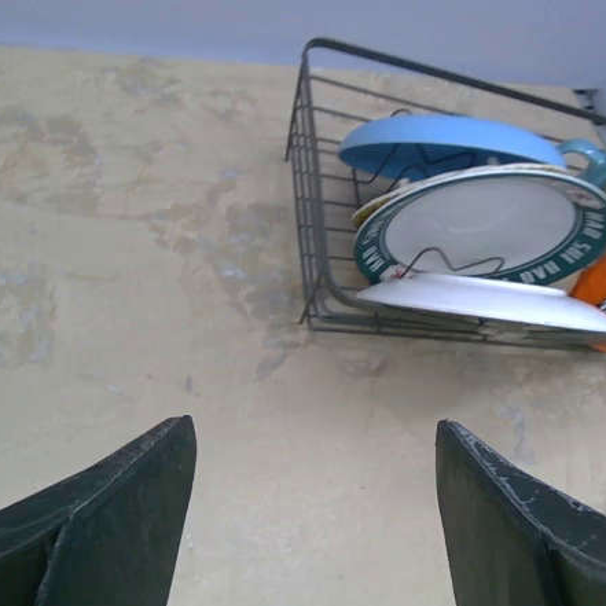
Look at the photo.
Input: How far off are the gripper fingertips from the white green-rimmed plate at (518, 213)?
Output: 35.9 cm.
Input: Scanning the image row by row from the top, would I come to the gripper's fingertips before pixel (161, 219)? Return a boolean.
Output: False.
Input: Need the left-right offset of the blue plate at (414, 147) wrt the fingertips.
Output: Right 6.2 cm.
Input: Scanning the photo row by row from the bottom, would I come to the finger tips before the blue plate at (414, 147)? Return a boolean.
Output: True.
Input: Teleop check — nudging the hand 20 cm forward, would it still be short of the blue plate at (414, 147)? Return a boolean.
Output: True
